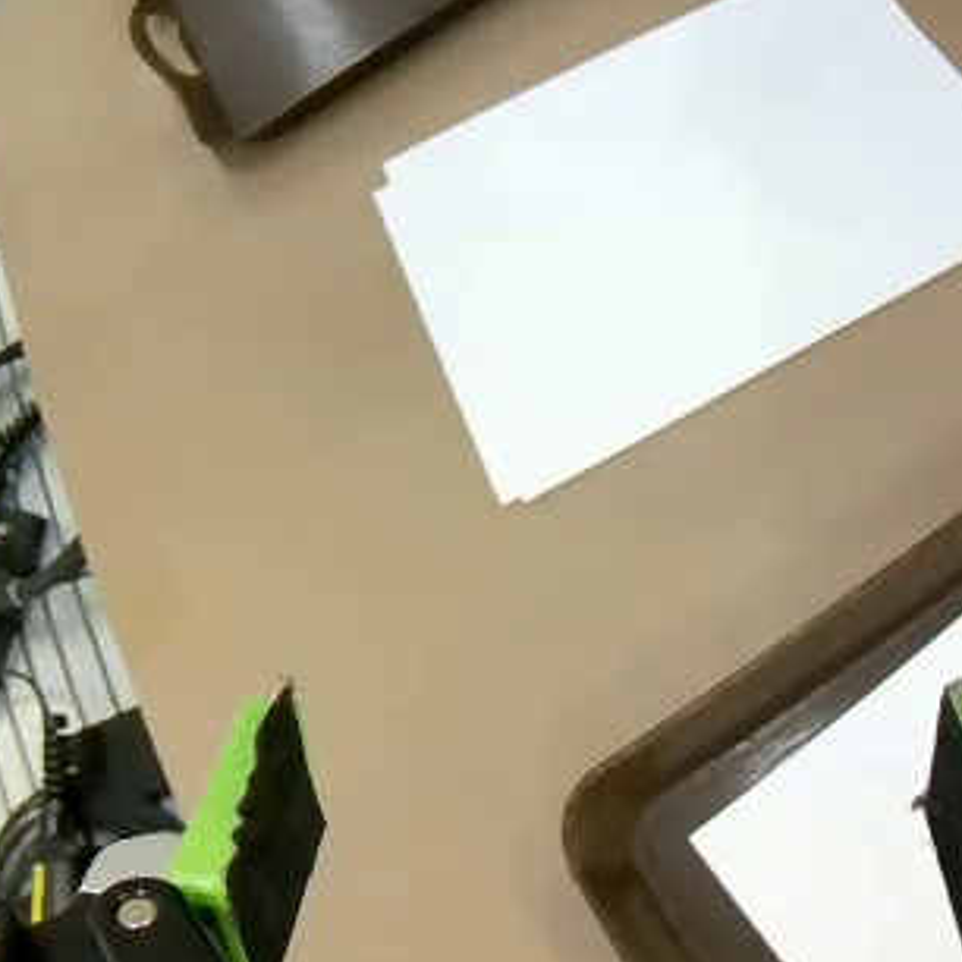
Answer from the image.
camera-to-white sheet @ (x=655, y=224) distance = 56.4 cm
